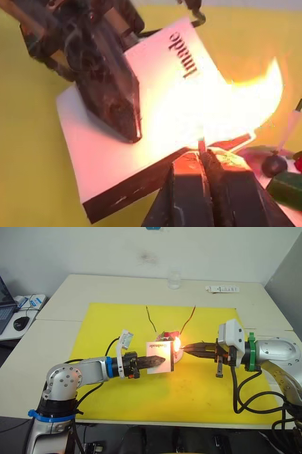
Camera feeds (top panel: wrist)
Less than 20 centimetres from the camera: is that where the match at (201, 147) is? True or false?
True.
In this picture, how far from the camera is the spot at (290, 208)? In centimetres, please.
Around 19.3 centimetres.
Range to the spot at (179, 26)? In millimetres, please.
Around 164 millimetres.
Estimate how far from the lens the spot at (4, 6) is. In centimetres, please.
Around 16.1 centimetres.
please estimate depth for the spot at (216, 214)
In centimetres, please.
Around 7.1 centimetres.
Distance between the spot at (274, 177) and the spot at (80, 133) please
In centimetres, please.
Around 11.6 centimetres.
